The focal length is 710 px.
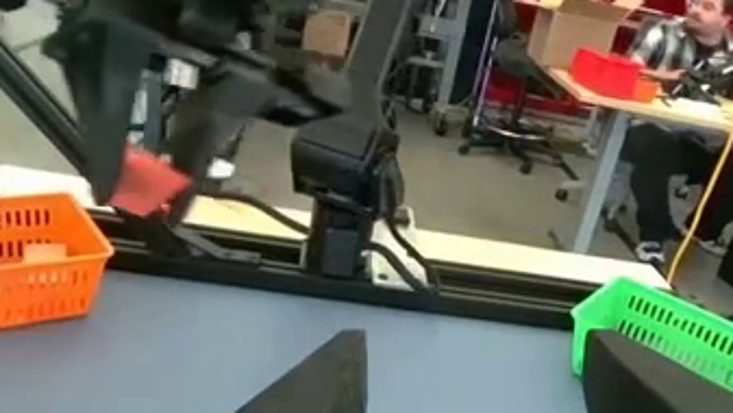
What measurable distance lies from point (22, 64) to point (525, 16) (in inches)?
129.37

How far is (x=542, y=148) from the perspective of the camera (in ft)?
12.116

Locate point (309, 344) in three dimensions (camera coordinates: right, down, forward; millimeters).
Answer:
(-42, 105, 535)

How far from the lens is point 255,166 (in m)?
2.909

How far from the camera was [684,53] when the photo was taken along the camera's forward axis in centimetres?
227.8

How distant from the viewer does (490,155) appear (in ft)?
12.356

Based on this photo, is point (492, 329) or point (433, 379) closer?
point (433, 379)

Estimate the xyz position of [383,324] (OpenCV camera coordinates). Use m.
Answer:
(0.015, 0.098, 0.579)

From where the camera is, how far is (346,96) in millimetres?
380

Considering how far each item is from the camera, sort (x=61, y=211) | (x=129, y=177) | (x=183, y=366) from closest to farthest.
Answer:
(x=129, y=177) < (x=183, y=366) < (x=61, y=211)

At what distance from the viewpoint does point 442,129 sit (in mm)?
3811

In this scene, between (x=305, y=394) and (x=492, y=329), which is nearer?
(x=305, y=394)

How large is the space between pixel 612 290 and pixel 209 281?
0.340 m

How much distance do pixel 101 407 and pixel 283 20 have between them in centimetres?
26.5

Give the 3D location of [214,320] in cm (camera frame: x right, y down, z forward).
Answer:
(-11.6, 8.8, 54.2)

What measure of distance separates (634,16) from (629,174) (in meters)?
0.674

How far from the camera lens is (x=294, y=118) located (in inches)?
15.13

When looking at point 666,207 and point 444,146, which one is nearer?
point 666,207

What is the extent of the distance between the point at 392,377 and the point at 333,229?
0.145 metres

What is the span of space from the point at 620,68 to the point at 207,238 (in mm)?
1931

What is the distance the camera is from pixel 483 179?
3407 millimetres

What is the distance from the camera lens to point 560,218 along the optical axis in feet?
10.094

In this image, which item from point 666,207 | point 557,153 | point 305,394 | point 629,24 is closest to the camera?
point 305,394
